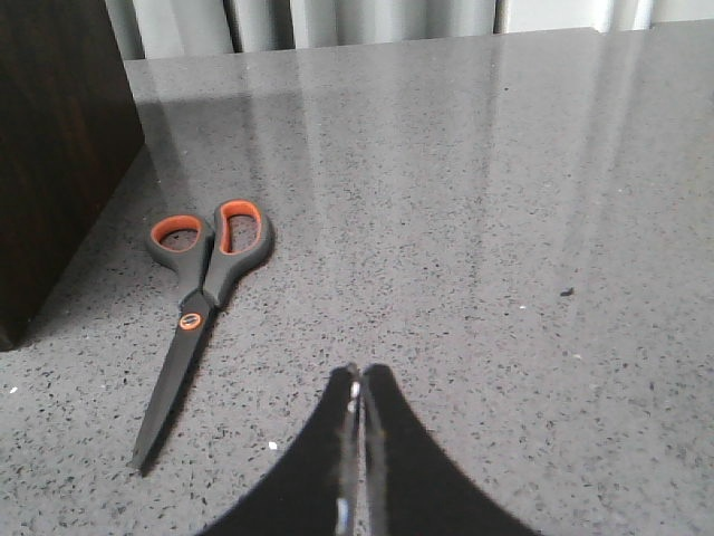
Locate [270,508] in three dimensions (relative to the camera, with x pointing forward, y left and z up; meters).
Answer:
(0.066, 0.011, -0.030)

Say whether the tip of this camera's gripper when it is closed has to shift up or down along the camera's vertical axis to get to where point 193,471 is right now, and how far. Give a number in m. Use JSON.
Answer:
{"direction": "down", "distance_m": 0.054}

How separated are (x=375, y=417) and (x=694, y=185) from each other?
374 mm

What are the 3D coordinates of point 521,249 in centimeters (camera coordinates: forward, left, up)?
(32.9, -9.6, 0.4)

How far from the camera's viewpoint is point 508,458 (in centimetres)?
21.7

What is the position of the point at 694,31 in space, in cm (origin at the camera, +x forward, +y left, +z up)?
(66.3, -40.1, 27.0)

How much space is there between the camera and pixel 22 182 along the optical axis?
29.3 cm

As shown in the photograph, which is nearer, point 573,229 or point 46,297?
point 46,297

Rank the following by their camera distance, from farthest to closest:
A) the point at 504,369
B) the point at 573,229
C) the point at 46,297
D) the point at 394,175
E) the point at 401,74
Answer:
1. the point at 401,74
2. the point at 394,175
3. the point at 573,229
4. the point at 46,297
5. the point at 504,369

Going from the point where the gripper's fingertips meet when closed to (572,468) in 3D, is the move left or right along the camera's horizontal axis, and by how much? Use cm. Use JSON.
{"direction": "right", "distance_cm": 8.1}

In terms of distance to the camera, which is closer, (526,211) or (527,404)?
(527,404)

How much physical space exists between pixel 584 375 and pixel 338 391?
0.610 ft

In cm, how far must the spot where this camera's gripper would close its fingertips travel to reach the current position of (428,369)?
14.4

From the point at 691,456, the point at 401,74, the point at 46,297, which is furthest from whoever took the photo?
the point at 401,74

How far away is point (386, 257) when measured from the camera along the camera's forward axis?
33.0cm

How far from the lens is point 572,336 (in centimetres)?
26.9

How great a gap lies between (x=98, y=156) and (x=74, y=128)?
3.7cm

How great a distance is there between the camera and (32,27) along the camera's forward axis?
309mm

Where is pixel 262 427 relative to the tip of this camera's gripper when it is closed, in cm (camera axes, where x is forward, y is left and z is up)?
(11.8, 4.3, -4.1)

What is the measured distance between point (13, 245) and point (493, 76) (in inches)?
18.50

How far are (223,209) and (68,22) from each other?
15.2 cm

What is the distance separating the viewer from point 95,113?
0.39 meters

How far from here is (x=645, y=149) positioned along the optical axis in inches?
16.79

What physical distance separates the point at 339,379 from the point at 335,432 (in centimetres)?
2.0

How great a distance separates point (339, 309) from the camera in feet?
0.96

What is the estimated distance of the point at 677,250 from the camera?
0.32 metres
